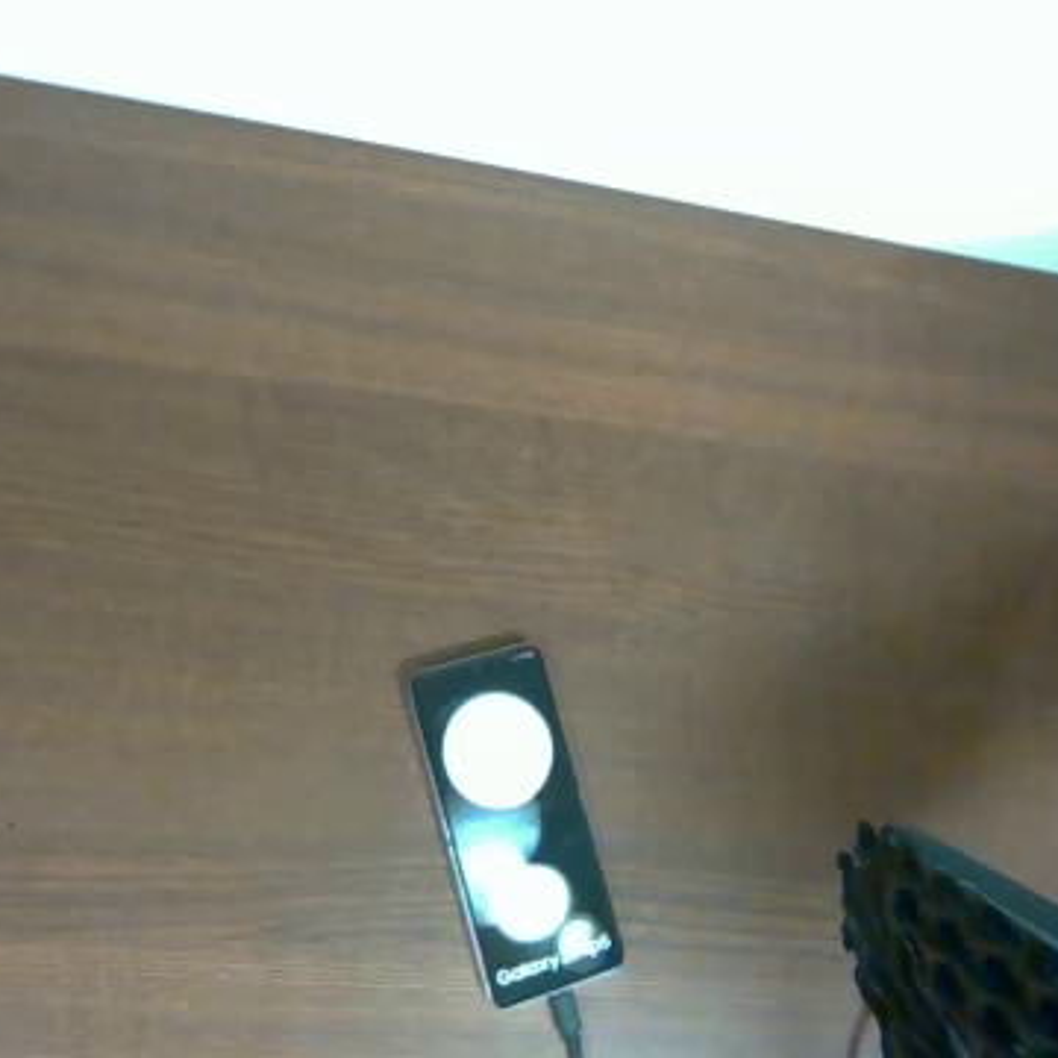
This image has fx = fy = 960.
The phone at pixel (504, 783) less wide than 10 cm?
yep
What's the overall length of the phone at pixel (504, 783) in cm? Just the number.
16.6
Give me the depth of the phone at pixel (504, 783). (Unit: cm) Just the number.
47.3
